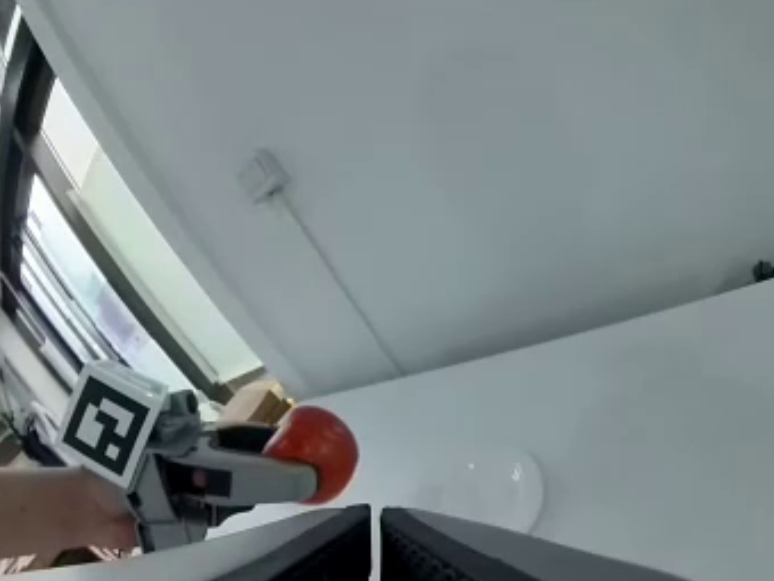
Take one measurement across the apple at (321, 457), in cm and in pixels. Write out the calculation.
Real size ≈ 6.8 cm
Opposite edges: (285, 415), (346, 486)
Size in pixels = √((346 − 285)² + (486 − 415)²) = 94 px
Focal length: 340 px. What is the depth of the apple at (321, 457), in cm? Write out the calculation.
Distance = focal length × real size ÷ size in pixels = 340 × 6.8 ÷ 94 = 24.6 cm
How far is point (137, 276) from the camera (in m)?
1.425
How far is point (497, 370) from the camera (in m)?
0.533
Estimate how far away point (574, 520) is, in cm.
27.2
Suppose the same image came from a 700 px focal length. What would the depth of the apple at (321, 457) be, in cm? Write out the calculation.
Distance = focal length × real size ÷ size in pixels = 700 × 6.8 ÷ 94 = 50.6 cm
